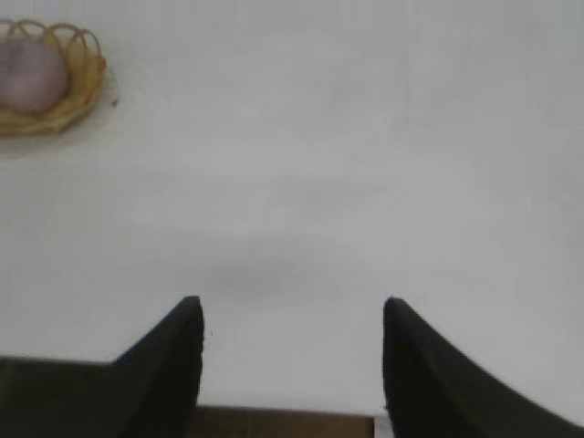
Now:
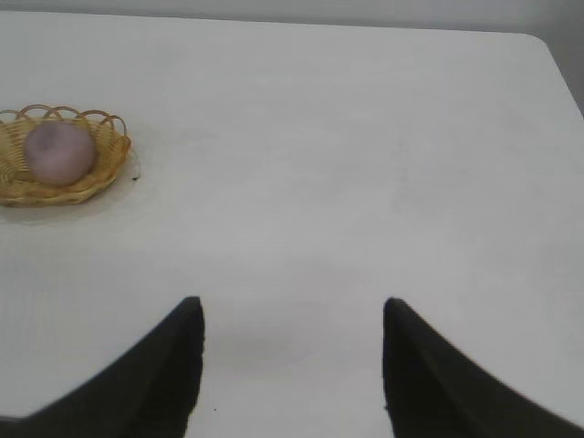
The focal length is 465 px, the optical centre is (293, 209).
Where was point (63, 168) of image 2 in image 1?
[34, 93]
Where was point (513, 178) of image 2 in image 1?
[518, 96]
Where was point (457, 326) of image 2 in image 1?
[454, 253]
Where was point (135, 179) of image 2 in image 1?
[114, 104]
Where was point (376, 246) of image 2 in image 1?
[373, 174]
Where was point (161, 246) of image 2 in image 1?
[149, 177]
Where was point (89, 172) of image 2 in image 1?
[64, 96]
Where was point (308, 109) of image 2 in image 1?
[300, 20]
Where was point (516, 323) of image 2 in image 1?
[513, 249]
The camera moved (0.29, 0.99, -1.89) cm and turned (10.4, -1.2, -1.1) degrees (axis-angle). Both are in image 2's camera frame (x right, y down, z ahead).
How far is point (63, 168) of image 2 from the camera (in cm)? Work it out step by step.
Match in image 1: (34, 93)
Lens distortion: small
Corrected for the turn = (34, 93) rotated by (-10.4, 1.2, 1.1) degrees = (55, 176)
Shift in x = 55 - 63 = -8 px, too small to triangulate
Estimated depth: about 43.6 cm
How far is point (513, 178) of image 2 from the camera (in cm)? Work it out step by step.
Match in image 1: (518, 96)
Lens distortion: small
Corrected for the turn = (518, 96) rotated by (-10.4, 1.2, 1.1) degrees = (525, 186)
Shift in x = 525 - 513 = 12 px
Pixels from centre = 525 - 293 = 232 px
Depth = (focal length * move right - pixels from centre * move ahead) / shift = (465 * 0.29 - 232 * (-1.89)) / 12 = (134.85 - (-438.48)) / 12 = 573.33 / 12 = 47.8 cm
